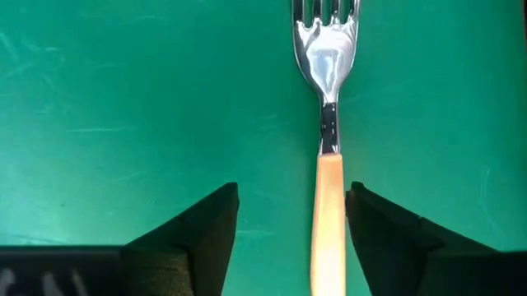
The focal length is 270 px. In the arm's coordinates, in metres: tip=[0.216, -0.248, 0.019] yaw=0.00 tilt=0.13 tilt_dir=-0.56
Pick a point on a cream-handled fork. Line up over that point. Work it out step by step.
Cream-handled fork: at (326, 156)
Spot straight below the gripper: (283, 172)
Gap right in the image: about 0.016 m
Gap up in the image: about 0.013 m
Image right, in the arm's axes = (cos(yaw), sin(yaw)) = (cos(0.00), sin(0.00)) = (1.000, 0.000)
Image up, in the arm's axes = (-sin(yaw), cos(yaw)) = (0.000, 1.000)
Move = gap right * image right + gap up * image up = 0.016 * (1.000, 0.000) + 0.013 * (0.000, 1.000) = (0.016, 0.013) m
New position = tip + move = (0.216, -0.248) + (0.016, 0.013) = (0.232, -0.235) m
Length of the move = sqrt(0.016^2 + 0.013^2) = 0.021 m
Lined up to begin with (within 0.02 m)? 0.021 >= 0.02, so no
